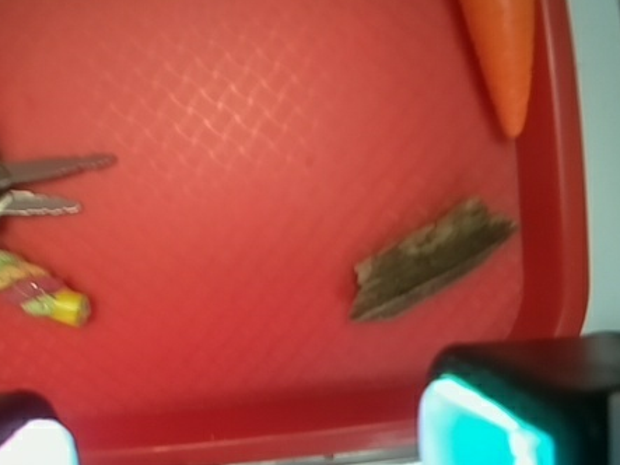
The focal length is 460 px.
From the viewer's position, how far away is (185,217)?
6.94 inches

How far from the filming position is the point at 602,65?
0.192 meters

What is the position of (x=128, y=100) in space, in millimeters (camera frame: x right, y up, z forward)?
(-69, 51, 171)

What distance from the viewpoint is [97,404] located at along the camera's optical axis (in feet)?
0.585

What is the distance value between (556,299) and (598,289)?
0.098 ft

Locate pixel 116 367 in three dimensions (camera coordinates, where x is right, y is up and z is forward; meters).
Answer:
(-0.078, -0.055, 0.178)

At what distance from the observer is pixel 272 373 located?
7.29 inches

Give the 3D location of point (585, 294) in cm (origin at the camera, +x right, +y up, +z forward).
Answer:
(10.6, -2.4, 18.4)

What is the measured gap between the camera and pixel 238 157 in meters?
0.177

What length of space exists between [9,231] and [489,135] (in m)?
0.192

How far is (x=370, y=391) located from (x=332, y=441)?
2.6 cm

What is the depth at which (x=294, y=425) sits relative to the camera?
0.177 meters

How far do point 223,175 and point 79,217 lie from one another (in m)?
0.059

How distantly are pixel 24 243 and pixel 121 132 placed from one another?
59mm

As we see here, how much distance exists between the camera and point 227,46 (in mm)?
174

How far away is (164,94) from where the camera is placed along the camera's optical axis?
0.564ft

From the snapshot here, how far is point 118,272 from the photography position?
0.175 meters

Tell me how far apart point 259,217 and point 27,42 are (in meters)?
0.113
